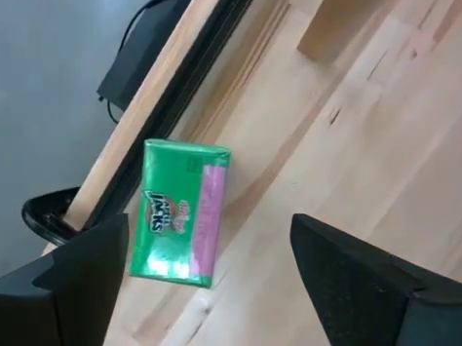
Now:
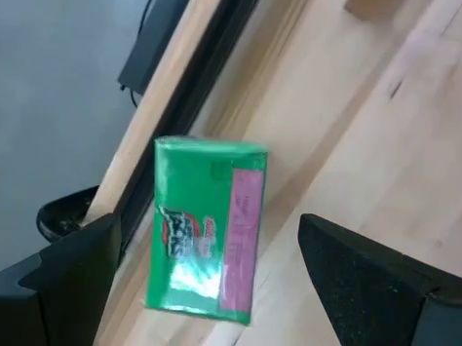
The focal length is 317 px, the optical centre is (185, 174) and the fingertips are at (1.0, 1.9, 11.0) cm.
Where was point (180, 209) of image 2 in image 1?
[161, 193]
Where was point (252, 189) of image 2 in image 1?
[217, 180]
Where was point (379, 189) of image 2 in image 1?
[320, 197]
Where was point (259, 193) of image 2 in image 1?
[222, 184]
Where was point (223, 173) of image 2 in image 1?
[196, 167]
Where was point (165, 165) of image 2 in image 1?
[151, 158]
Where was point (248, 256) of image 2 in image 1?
[212, 232]
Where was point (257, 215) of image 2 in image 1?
[220, 201]
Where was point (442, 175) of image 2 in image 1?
[367, 189]
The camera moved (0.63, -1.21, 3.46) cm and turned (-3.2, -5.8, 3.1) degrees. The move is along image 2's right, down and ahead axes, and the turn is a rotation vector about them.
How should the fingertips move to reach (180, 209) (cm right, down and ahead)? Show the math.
Same point in image 1: (161, 193)
Lens distortion: small
Corrected for the turn = (161, 193) rotated by (3.2, 5.8, -3.1) degrees = (194, 176)
Disparity in y = 176 − 209 = -33 px
Pixels from centre = 176 − 174 = 2 px
Depth = (focal length × move down − pixels from centre × move ahead) / disparity = (317 × (-1.21) − 2 × 3.46) / (-33) = (-383.57 − 6.92) / (-33) = -390.49 / (-33) = 11.8 cm
Right of the camera = (x − centre x) × depth / focal length = (180 − 185) × 11.8 / 317 = -0.2 cm
Down from the camera = (y − centre y) × depth / focal length = (209 − 174) × 11.8 / 317 = 1.3 cm
Offset = (right, down, depth) − fingertips = (-0.2, 1.3, 11.8) − (1.0, 1.9, 11.0) = (-1.2, -0.6, 0.8) cm
Between the fingers? maybe
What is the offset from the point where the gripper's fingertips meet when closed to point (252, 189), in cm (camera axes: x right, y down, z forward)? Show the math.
Same point in image 1: (217, 180)
Lens distortion: small
Corrected for the turn = (217, 180) rotated by (3.2, 5.8, -3.1) degrees = (250, 160)
Disparity in y = 160 − 189 = -29 px
Pixels from centre = 160 − 174 = -14 px
Depth = (focal length × move down − pixels from centre × move ahead) / disparity = (317 × (-1.21) − (-14) × 3.46) / (-29) = (-383.57 − (-48.44)) / (-29) = -335.13 / (-29) = 11.6 cm
Right of the camera = (x − centre x) × depth / focal length = (252 − 185) × 11.6 / 317 = 2.5 cm
Down from the camera = (y − centre y) × depth / focal length = (189 − 174) × 11.6 / 317 = 0.5 cm
Offset = (right, down, depth) − fingertips = (2.5, 0.5, 11.6) − (1.0, 1.9, 11.0) = (1.5, -1.4, 0.6) cm
Between the fingers? maybe
